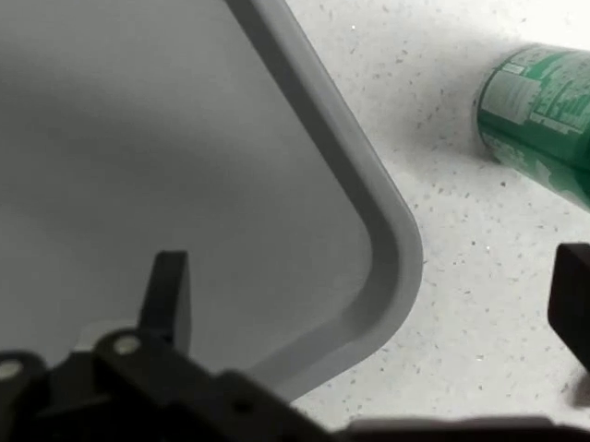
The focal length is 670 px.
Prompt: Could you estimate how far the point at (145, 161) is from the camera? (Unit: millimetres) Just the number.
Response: 299

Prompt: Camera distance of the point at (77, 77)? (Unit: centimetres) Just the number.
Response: 28.2

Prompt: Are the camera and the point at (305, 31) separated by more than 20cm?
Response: Yes.

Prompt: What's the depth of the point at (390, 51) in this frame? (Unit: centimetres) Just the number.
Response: 29.9

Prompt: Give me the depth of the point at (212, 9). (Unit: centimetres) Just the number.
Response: 28.1

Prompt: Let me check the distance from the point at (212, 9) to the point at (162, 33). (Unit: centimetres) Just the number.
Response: 2.4

